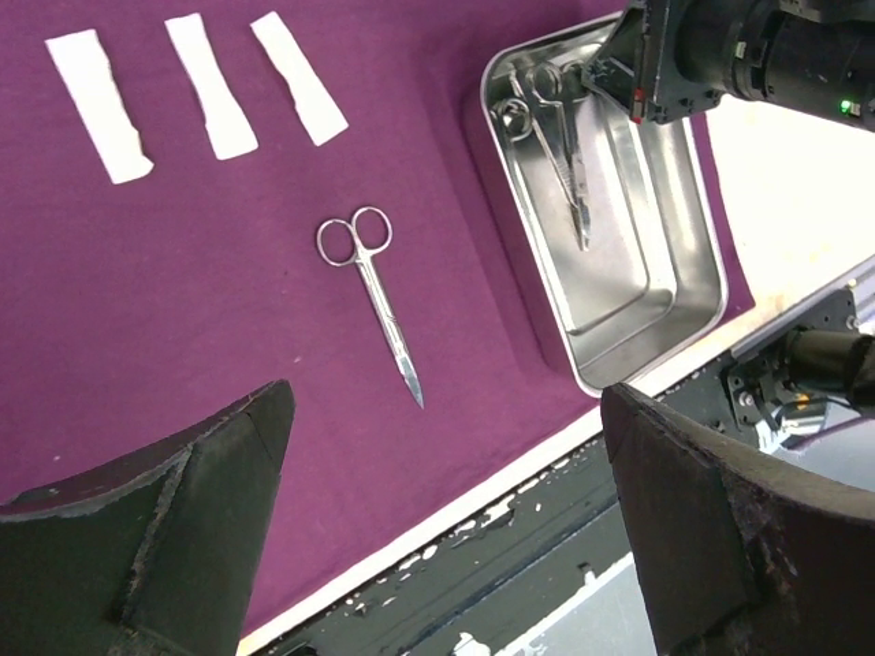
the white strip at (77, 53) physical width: 2.1 centimeters.
